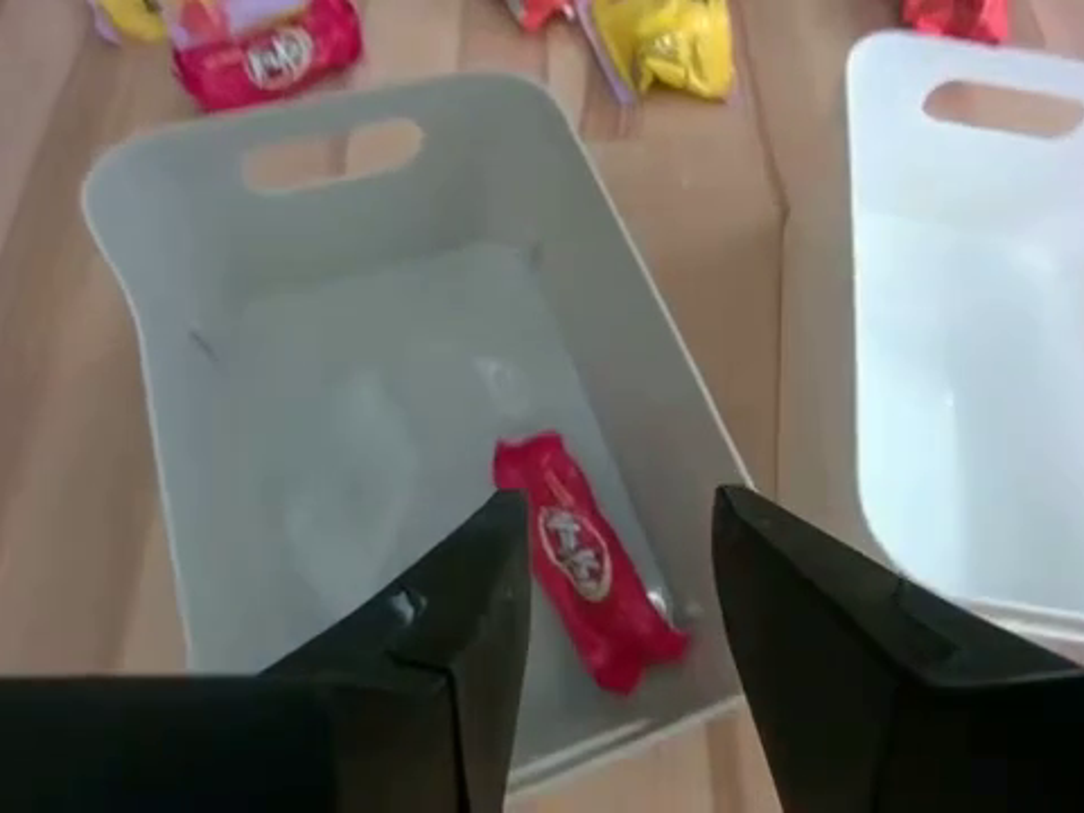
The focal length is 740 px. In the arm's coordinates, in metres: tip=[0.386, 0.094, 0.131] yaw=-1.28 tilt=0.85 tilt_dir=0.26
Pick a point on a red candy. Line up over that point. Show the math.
Red candy: at (583, 592)
Where the gripper would land: (594, 657)
Error right in the image ≈ -0.003 m
Error up in the image ≈ 0.019 m
Image right, in the arm's axes = (cos(yaw), sin(yaw)) = (cos(-1.28), sin(-1.28)) = (0.287, -0.958)
Image up, in the arm's axes = (-sin(yaw), cos(yaw)) = (0.958, 0.287)
Move = error right × image right + error up × image up = -0.003 × (0.287, -0.958) + 0.019 × (0.958, 0.287) = (0.017, 0.008) m
Target = tip + move = (0.386, 0.094) + (0.017, 0.008) = (0.403, 0.102) m
Distance to move = √(0.017² + 0.008²) = 0.019 m
Lined up to begin with (within 0.02 m)? 0.019 < 0.02, so yes
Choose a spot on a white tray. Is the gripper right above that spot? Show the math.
White tray: at (1046, 294)
Where the gripper would land: (594, 657)
Error right in the image ≈ 0.193 m
Error up in the image ≈ 0.148 m
Image right, in the arm's axes = (cos(yaw), sin(yaw)) = (cos(-1.28), sin(-1.28)) = (0.287, -0.958)
Image up, in the arm's axes = (-sin(yaw), cos(yaw)) = (0.958, 0.287)
Move = error right × image right + error up × image up = 0.193 × (0.287, -0.958) + 0.148 × (0.958, 0.287) = (0.197, -0.142) m
Target = tip + move = (0.386, 0.094) + (0.197, -0.142) = (0.583, -0.048) m
Distance to move = √(0.197² + (-0.142)²) = 0.243 m
Lined up (within 0.02 m)? 0.243 ≥ 0.02, so no
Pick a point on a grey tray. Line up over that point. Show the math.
Grey tray: at (258, 360)
Where the gripper would land: (594, 657)
Error right in the image ≈ -0.118 m
Error up in the image ≈ 0.101 m
Image right, in the arm's axes = (cos(yaw), sin(yaw)) = (cos(-1.28), sin(-1.28)) = (0.287, -0.958)
Image up, in the arm's axes = (-sin(yaw), cos(yaw)) = (0.958, 0.287)
Move = error right × image right + error up × image up = -0.118 × (0.287, -0.958) + 0.101 × (0.958, 0.287) = (0.063, 0.142) m
Target = tip + move = (0.386, 0.094) + (0.063, 0.142) = (0.449, 0.236) m
Distance to move = √(0.063² + 0.142²) = 0.155 m
Lined up to begin with (within 0.02 m)? 0.155 ≥ 0.02, so no
